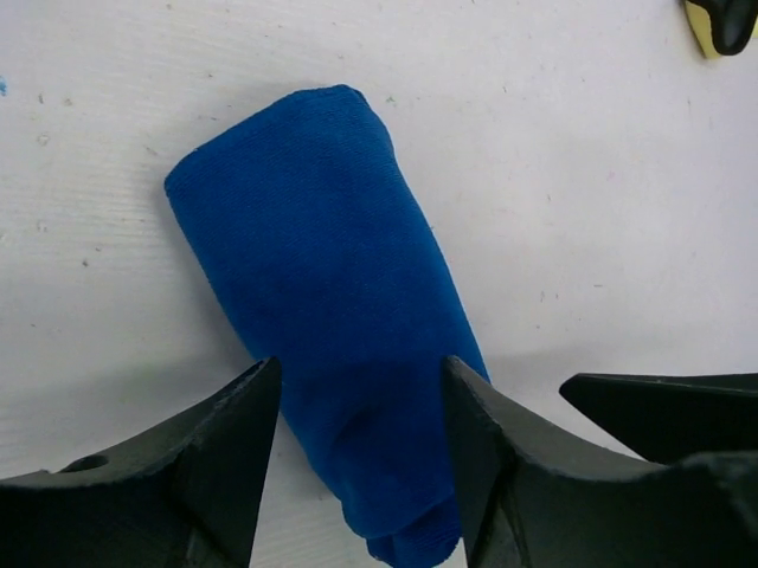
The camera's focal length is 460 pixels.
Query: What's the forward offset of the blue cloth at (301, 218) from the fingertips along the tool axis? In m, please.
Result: The blue cloth at (301, 218) is 0.051 m ahead.
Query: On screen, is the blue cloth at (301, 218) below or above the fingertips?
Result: The blue cloth at (301, 218) appears above the fingertips in the photo.
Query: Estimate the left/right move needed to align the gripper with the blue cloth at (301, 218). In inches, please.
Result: Looks like 0.9 in left.
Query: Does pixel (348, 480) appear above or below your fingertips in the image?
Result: In the image, pixel (348, 480) is below the fingertips.
